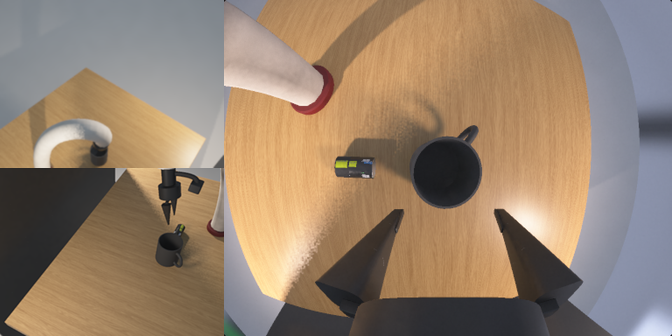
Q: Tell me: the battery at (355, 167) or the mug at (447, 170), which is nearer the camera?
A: The battery is closer to the camera.
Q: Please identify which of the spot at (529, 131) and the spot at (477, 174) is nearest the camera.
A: the spot at (477, 174)
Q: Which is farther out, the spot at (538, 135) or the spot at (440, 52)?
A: The spot at (538, 135) is further.
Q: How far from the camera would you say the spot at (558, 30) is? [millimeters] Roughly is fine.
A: About 339 mm.
